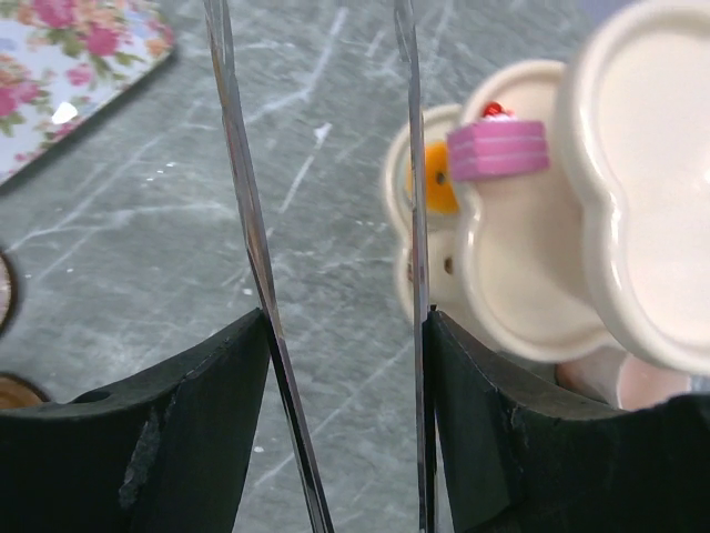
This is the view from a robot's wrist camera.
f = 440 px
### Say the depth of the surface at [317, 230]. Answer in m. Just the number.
0.408

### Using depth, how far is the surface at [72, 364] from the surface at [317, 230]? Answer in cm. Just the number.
23.3

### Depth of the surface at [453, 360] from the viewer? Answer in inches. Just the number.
4.1

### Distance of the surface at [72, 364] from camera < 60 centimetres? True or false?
True.

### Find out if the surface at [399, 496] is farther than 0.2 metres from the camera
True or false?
True.

